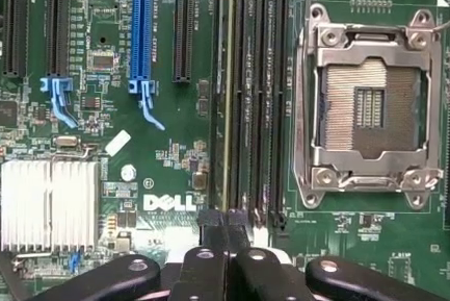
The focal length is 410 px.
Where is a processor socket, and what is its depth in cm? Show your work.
Location: (368, 105)
Opposite edges: (367, 190), (369, 26)
Span in the image = √((369 − 367)² + (190 − 26)²) = 164 px
Physical span ≈ 8.3 cm
Depth = focal length × physical span / span in the image = 410 × 8.3 / 164 = 20.8 cm
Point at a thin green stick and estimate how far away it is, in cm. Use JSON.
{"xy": [227, 65], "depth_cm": 20.3}
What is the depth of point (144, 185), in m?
0.204
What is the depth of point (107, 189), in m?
0.203
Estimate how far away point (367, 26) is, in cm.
20.4
